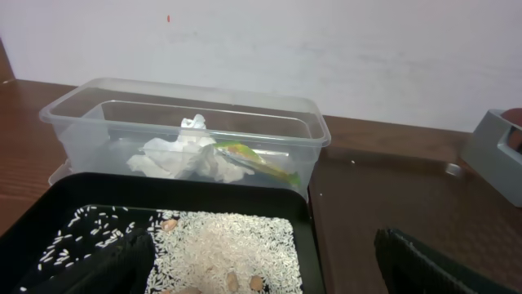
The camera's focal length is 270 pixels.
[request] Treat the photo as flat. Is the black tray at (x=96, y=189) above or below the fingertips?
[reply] The black tray at (x=96, y=189) appears above the fingertips in the photo.
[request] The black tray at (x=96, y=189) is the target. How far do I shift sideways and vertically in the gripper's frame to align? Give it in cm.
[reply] In the end effector's frame, pointing the fingers straight at the black tray at (x=96, y=189) calls for a shift of 18.8 cm left and 10.1 cm down.
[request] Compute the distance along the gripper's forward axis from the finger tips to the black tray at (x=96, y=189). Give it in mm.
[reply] For the fingertips to be even with the black tray at (x=96, y=189), the arm must advance 176 mm.
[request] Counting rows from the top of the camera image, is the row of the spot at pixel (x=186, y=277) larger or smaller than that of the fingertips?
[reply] The row number is larger for the spot at pixel (x=186, y=277).
